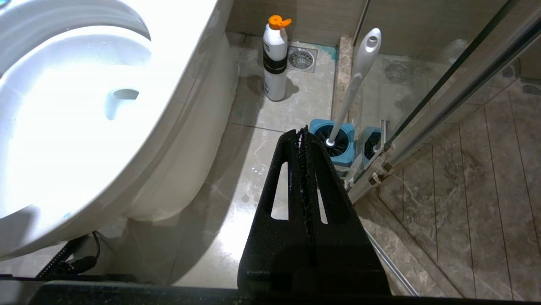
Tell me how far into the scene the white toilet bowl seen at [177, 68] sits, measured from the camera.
38.5 centimeters

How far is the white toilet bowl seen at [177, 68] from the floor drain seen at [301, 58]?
63.4 centimeters

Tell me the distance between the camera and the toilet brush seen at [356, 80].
41.7 centimeters

